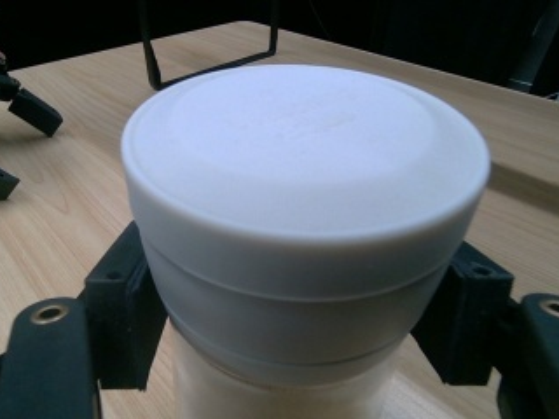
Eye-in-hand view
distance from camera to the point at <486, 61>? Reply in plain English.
In this image, the depth of the point at <486, 61> is roughly 198.3 cm.
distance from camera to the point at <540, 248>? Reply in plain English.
In this image, the depth of the point at <540, 248> is roughly 21.6 cm.
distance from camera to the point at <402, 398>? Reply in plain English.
In this image, the depth of the point at <402, 398> is roughly 14.5 cm.
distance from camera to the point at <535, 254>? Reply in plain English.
In this image, the depth of the point at <535, 254> is roughly 21.3 cm.
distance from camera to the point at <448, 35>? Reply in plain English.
In this image, the depth of the point at <448, 35> is roughly 207.8 cm.
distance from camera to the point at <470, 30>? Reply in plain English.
In this image, the depth of the point at <470, 30> is roughly 199.2 cm.
